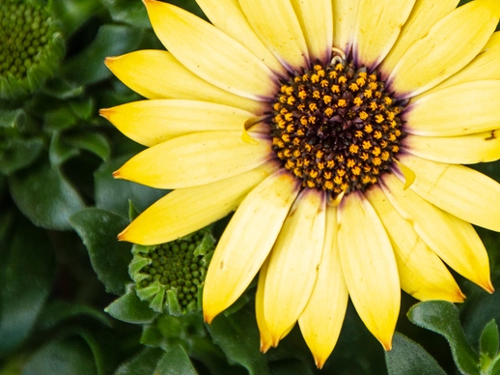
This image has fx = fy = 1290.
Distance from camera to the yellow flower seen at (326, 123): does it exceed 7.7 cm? yep
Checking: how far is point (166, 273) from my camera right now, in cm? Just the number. 15.8
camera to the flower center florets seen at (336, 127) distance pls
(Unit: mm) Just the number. 173
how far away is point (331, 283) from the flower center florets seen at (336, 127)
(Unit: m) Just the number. 0.023
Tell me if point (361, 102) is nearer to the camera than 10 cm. nope
